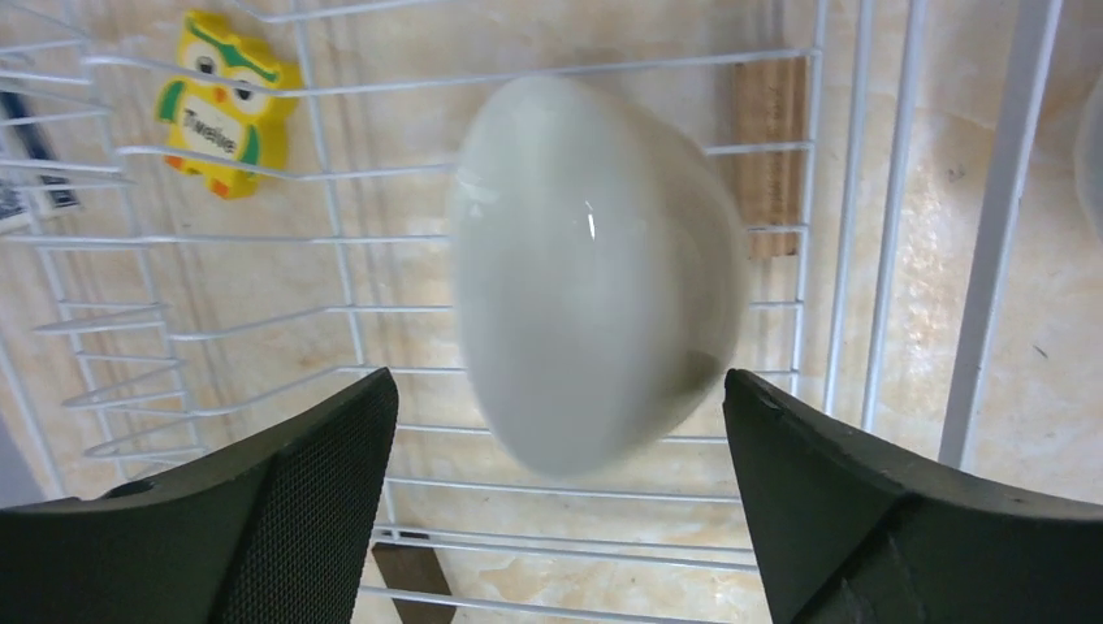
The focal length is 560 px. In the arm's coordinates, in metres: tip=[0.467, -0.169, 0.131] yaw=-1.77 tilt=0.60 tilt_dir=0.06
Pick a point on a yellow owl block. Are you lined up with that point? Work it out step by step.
Yellow owl block: at (228, 120)
Spot straight below the gripper: (603, 286)
Gap right in the image ~ -0.163 m
Gap up in the image ~ 0.072 m
Image right, in the arm's axes = (cos(yaw), sin(yaw)) = (cos(-1.77), sin(-1.77)) = (-0.198, -0.980)
Image up, in the arm's axes = (-sin(yaw), cos(yaw)) = (0.980, -0.198)
Move = gap right * image right + gap up * image up = -0.163 * (-0.198, -0.980) + 0.072 * (0.980, -0.198) = (0.103, 0.145) m
Goal = tip + move = (0.467, -0.169) + (0.103, 0.145) = (0.570, -0.024) m
Distance to move = sqrt(0.103**2 + 0.145**2) = 0.178 m
Lined up (within 0.02 m)? 0.178 >= 0.02, so no
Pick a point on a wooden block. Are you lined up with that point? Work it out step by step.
Wooden block: at (407, 564)
Spot straight below the gripper: (603, 286)
Gap right in the image ~ -0.107 m
Gap up in the image ~ -0.167 m
Image right, in the arm's axes = (cos(yaw), sin(yaw)) = (cos(-1.77), sin(-1.77)) = (-0.198, -0.980)
Image up, in the arm's axes = (-sin(yaw), cos(yaw)) = (0.980, -0.198)
Move = gap right * image right + gap up * image up = -0.107 * (-0.198, -0.980) + (-0.167) * (0.980, -0.198) = (-0.142, 0.138) m
Goal = tip + move = (0.467, -0.169) + (-0.142, 0.138) = (0.325, -0.031) m
Distance to move = sqrt((-0.142)**2 + 0.138**2) = 0.198 m
Lined up (within 0.02 m)? 0.198 >= 0.02, so no
